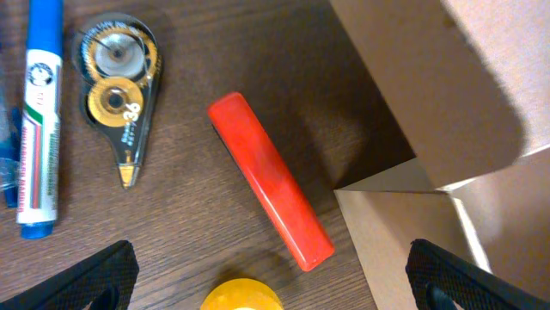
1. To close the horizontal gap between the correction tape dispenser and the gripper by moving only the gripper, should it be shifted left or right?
left
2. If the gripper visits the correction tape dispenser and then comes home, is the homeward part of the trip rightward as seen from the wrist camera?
yes
